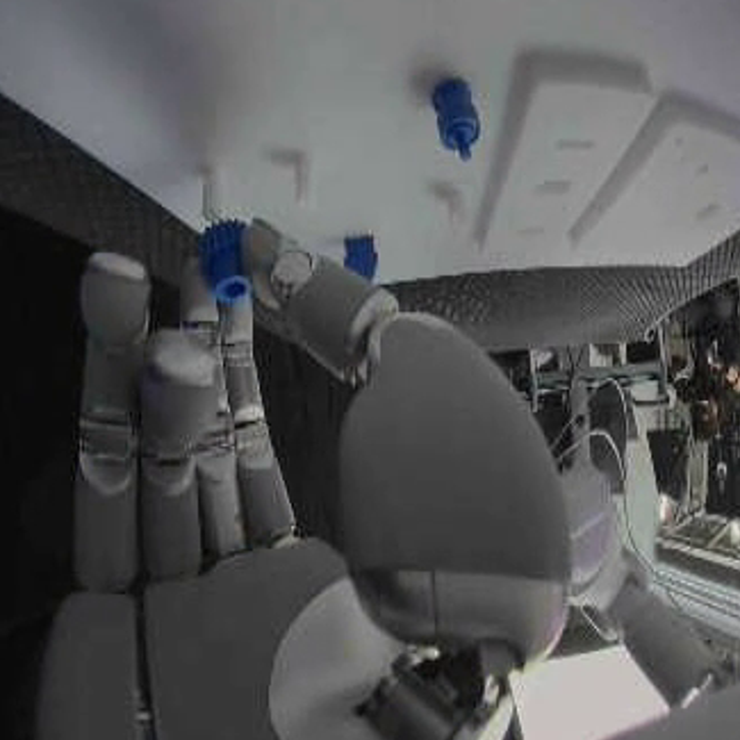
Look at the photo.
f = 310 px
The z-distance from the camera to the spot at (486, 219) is 7 inches.
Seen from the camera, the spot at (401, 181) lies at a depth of 5 inches.
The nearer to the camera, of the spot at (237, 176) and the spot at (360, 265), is the spot at (237, 176).
